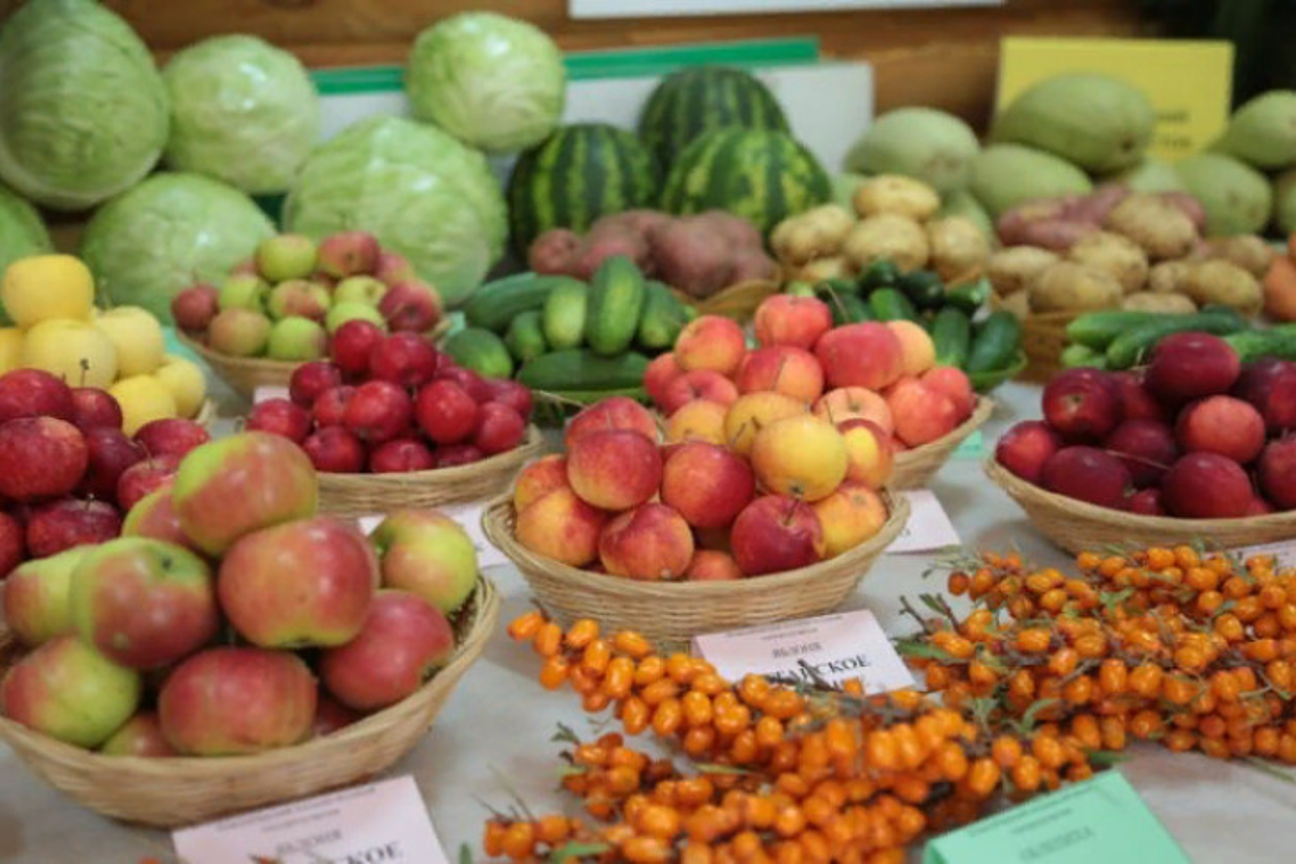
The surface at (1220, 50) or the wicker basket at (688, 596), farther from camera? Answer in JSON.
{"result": "surface at (1220, 50)"}
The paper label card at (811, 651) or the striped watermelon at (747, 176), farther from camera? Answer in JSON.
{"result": "striped watermelon"}
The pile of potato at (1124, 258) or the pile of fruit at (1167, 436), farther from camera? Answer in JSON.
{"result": "pile of potato"}
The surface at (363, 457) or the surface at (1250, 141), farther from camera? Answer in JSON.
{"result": "surface at (1250, 141)"}
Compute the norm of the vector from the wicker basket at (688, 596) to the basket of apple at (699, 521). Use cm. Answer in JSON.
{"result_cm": 6}
